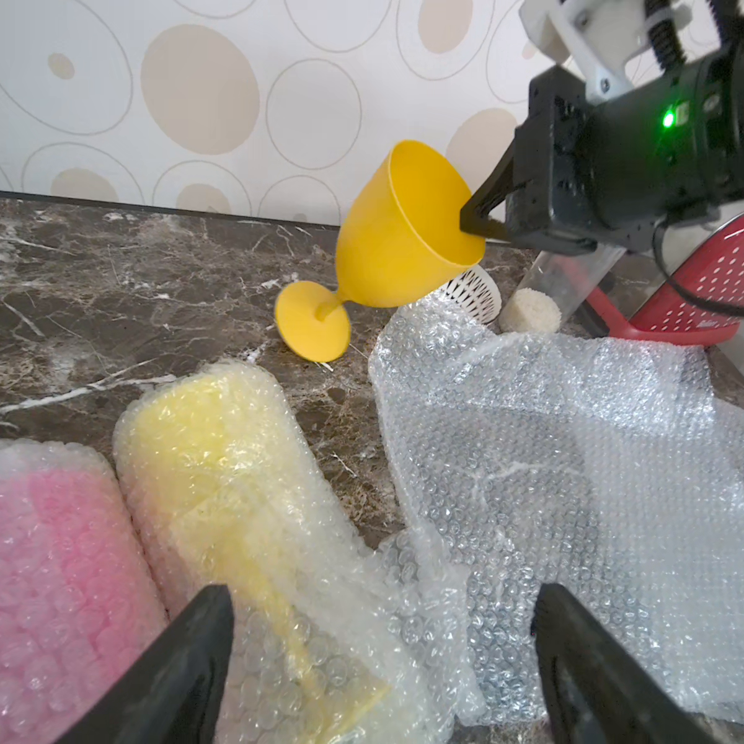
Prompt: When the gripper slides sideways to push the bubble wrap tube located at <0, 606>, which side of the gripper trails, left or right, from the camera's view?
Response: right

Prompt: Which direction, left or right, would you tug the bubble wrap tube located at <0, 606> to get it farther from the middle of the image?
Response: left

